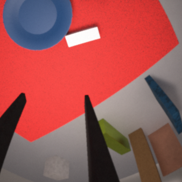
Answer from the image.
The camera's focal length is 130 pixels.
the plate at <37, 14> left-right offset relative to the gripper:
0.079 meters to the left
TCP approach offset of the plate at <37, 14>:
0.243 meters
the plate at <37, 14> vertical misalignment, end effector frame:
0.077 meters up
